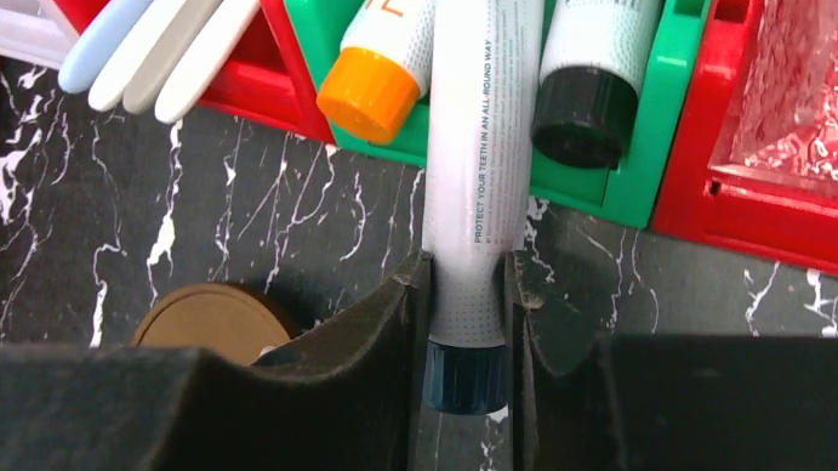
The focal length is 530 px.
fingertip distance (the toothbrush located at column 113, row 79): 6.6 inches
